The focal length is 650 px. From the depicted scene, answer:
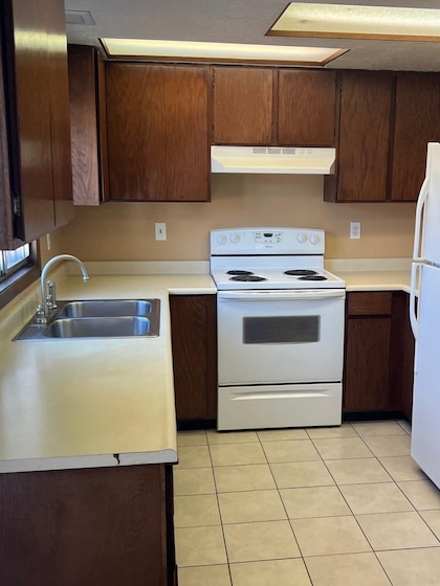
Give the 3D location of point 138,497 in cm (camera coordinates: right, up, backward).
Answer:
(-19, -49, -155)

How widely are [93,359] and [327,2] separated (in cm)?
154

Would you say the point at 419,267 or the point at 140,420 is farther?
the point at 419,267

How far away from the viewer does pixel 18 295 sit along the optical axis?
2.99 meters

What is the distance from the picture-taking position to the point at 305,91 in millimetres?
3912

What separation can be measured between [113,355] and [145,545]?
918mm

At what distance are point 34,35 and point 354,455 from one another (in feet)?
8.88

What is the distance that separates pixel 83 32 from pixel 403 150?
203 centimetres

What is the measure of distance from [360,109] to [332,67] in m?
0.30

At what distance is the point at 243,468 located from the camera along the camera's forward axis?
11.2 feet

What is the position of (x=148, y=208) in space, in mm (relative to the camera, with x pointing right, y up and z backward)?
(-456, 537, -4238)

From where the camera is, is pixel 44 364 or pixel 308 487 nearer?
pixel 44 364

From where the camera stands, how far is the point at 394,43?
3157 millimetres

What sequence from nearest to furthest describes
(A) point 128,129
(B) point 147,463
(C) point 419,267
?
(B) point 147,463 → (C) point 419,267 → (A) point 128,129

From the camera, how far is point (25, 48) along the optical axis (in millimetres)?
1557

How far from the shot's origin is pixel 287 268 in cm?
430

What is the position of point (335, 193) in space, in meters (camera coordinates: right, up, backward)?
(0.72, 0.62, -4.06)

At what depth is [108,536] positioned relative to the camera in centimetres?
155

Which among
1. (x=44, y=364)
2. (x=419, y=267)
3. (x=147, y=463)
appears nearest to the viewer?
(x=147, y=463)

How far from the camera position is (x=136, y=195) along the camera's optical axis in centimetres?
392

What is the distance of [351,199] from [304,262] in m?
0.53

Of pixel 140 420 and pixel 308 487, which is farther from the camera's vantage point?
pixel 308 487

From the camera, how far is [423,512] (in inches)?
115
